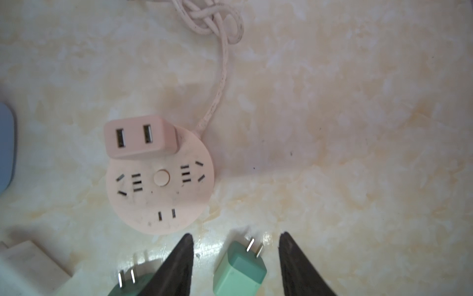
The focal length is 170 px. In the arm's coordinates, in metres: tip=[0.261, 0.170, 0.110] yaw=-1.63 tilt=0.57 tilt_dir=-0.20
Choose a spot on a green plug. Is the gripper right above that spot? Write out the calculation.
Green plug: at (239, 272)
Where the gripper would land: (228, 204)
Offset right in the picture ≈ 0.009 m
Offset up in the picture ≈ -0.059 m
Picture right, in the arm's axes = (cos(yaw), sin(yaw)) = (cos(-1.63), sin(-1.63)) = (-0.059, -0.998)
Picture up, in the arm's axes = (-sin(yaw), cos(yaw)) = (0.998, -0.059)
Move = offset right × picture right + offset up × picture up = 0.009 × (-0.059, -0.998) + (-0.059) × (0.998, -0.059) = (-0.059, -0.006) m
Target = tip + move = (0.261, 0.170) + (-0.059, -0.006) = (0.202, 0.164) m
Distance to move = √((-0.059)² + (-0.006)²) = 0.059 m
Lined up (within 0.02 m)? 0.059 ≥ 0.02, so no
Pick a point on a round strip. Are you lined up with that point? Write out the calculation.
Round strip: at (158, 184)
Where the gripper would land: (228, 204)
Offset right in the picture ≈ -0.069 m
Offset up in the picture ≈ 0.024 m
Picture right, in the arm's axes = (cos(yaw), sin(yaw)) = (cos(-1.63), sin(-1.63)) = (-0.059, -0.998)
Picture up, in the arm's axes = (-sin(yaw), cos(yaw)) = (0.998, -0.059)
Move = offset right × picture right + offset up × picture up = -0.069 × (-0.059, -0.998) + 0.024 × (0.998, -0.059) = (0.028, 0.067) m
Target = tip + move = (0.261, 0.170) + (0.028, 0.067) = (0.289, 0.237) m
Distance to move = √(0.028² + 0.067²) = 0.073 m
Lined up (within 0.02 m)? 0.073 ≥ 0.02, so no
